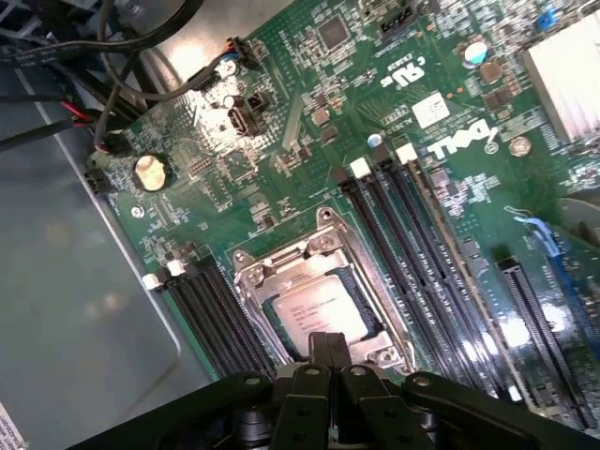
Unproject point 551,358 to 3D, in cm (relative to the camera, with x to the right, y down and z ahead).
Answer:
(12.2, 6.2, 17.6)

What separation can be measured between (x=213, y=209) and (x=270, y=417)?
13.6 cm

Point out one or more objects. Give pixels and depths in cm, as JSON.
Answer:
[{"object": "coin cell battery", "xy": [149, 171], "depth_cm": 21.0}, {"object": "cpu", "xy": [314, 314], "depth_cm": 20.0}, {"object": "heatsink", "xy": [563, 76], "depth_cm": 14.4}, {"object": "motherboard", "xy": [202, 123], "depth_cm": 20.0}]

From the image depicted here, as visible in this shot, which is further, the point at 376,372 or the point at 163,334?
the point at 163,334

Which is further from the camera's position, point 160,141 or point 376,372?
point 160,141

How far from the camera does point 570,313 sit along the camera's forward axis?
17.3 cm

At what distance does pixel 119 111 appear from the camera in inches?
8.52

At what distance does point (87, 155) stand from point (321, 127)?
15.0cm

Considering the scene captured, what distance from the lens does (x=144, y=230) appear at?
8.91 inches

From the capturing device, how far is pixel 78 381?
17.0 centimetres

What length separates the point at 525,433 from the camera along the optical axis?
2.98 inches

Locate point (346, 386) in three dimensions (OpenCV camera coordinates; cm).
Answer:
(1.3, 4.3, 10.0)

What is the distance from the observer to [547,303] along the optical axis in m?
0.17

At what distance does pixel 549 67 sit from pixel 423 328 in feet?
0.43

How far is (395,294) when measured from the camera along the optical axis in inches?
7.56

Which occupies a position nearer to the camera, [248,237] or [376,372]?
[376,372]

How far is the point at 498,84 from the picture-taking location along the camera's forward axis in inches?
6.27

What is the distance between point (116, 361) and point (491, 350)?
193mm
